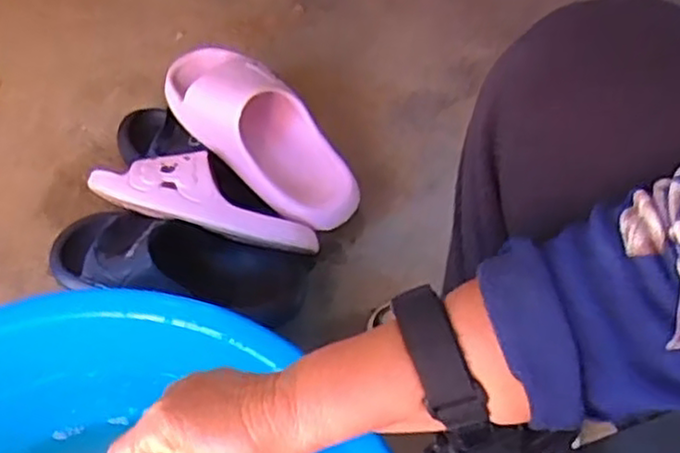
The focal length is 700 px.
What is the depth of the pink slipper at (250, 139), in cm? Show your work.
Edges: (181, 56), (352, 216)
Physical size across the line of sight ≈ 24.3 cm
Size in pixels = √((352 - 181)² + (216 - 56)²) = 234 px
Depth = focal length × physical size / size in pixels = 700 × 24.3 / 234 = 72.7 cm
